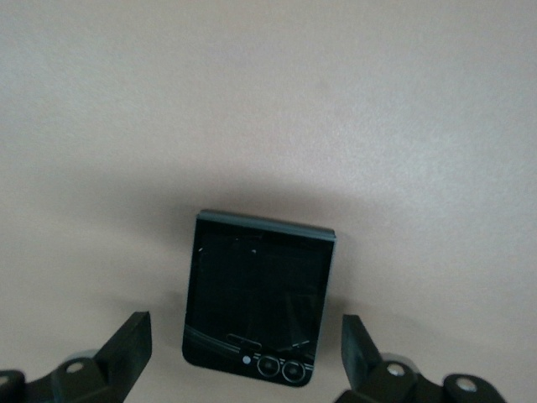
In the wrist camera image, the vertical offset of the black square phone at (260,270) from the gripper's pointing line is 2.5 cm up.
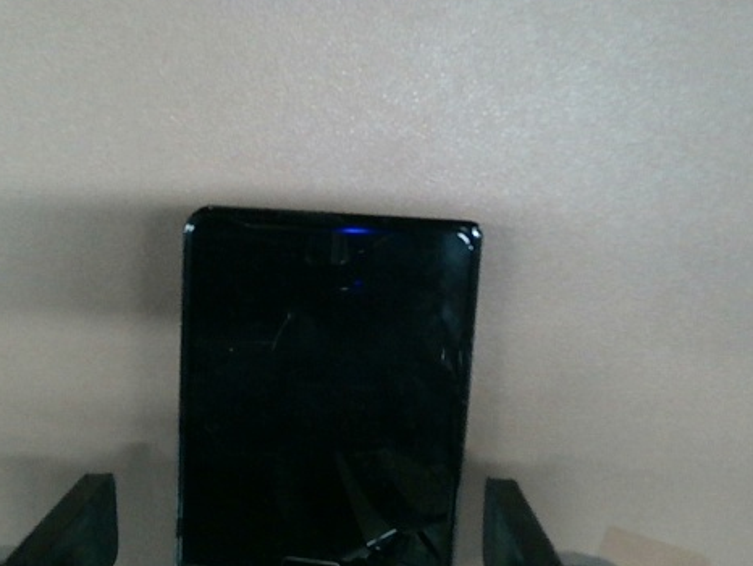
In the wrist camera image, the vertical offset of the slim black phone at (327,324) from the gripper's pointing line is 4.8 cm up.
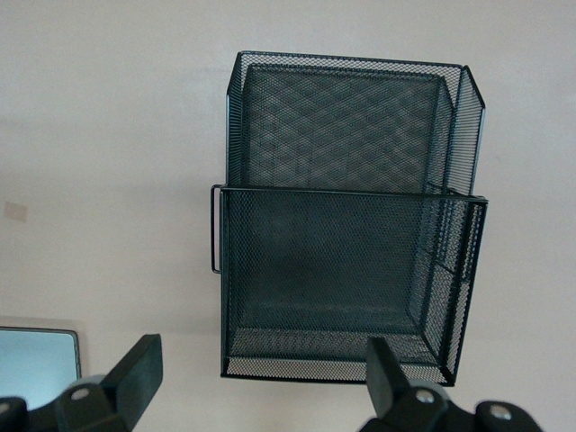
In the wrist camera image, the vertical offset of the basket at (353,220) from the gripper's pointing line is 1.9 cm up.
